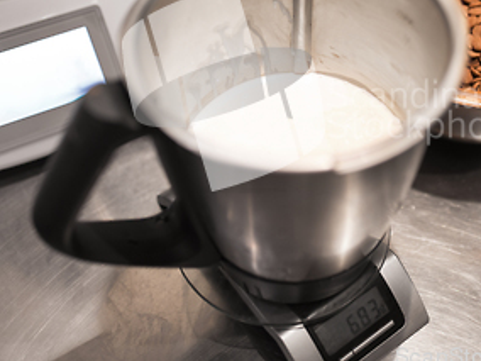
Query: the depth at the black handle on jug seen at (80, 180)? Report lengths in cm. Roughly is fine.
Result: Roughly 42 centimetres.
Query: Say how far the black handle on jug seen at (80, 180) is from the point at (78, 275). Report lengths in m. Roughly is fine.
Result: Roughly 0.19 metres in a straight line.
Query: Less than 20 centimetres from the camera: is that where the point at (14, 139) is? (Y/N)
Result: N
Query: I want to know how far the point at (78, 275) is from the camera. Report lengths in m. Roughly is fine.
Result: The depth is 0.59 metres.
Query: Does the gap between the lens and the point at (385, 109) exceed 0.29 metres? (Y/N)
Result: Y
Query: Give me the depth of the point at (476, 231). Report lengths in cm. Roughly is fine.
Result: Estimated at 62 centimetres.
